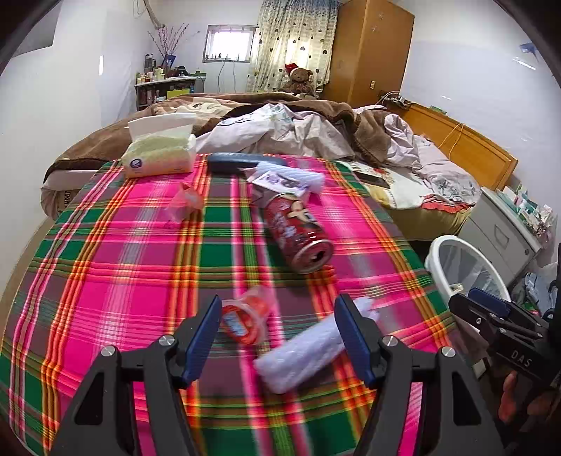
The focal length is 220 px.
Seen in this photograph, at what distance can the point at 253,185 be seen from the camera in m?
0.284

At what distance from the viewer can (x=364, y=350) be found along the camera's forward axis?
0.237ft

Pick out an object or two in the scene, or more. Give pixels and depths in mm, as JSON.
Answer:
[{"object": "wrapper", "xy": [243, 317], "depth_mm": 159}]

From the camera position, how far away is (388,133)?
0.892 meters

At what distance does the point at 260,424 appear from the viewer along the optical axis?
11.3cm

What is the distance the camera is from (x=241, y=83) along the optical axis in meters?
2.026

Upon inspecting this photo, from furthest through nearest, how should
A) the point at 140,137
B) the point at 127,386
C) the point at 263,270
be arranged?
the point at 140,137
the point at 263,270
the point at 127,386

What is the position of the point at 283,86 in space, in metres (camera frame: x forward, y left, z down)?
(2.055, -0.076, -1.819)

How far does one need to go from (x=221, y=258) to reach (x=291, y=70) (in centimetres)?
263.8

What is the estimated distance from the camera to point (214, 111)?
1.017m

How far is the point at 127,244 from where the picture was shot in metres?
0.215

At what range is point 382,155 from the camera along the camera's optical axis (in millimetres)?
879

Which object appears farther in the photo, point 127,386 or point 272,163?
point 272,163

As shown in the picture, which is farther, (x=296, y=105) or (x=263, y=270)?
(x=296, y=105)

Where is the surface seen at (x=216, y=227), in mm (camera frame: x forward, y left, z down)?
(261, 76, -19)

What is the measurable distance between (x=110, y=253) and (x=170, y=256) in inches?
3.28

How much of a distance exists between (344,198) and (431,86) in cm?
187.2

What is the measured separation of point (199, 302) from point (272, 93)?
1513 millimetres
